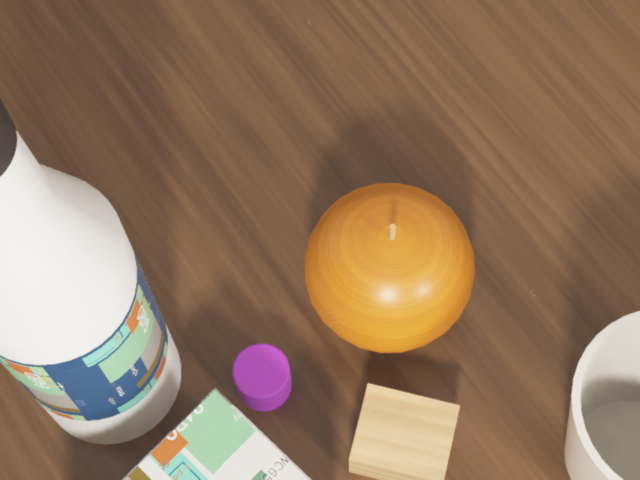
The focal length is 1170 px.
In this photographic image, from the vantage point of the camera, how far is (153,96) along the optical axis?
559mm

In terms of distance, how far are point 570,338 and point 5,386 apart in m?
0.245

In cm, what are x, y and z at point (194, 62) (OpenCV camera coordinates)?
(-6.1, -8.6, 56.6)

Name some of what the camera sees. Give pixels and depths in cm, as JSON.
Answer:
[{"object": "block", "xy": [402, 436], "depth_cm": 46.7}]

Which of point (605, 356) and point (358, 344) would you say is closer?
point (605, 356)

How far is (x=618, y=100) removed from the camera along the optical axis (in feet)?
1.814

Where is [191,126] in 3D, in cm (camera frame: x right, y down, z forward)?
(-6.0, -5.3, 55.3)

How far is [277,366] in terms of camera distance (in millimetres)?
483

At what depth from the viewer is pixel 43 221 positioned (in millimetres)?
338

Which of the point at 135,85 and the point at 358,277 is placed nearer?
the point at 358,277

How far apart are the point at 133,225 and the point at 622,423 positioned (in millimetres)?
231

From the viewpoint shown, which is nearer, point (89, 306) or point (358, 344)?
point (89, 306)

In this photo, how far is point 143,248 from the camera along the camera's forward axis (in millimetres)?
529

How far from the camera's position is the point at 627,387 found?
1.577 ft

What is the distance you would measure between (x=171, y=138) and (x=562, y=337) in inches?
7.90

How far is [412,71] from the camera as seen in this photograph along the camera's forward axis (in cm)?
56.2

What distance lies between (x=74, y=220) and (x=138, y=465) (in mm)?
113

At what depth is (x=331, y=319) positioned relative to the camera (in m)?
0.473
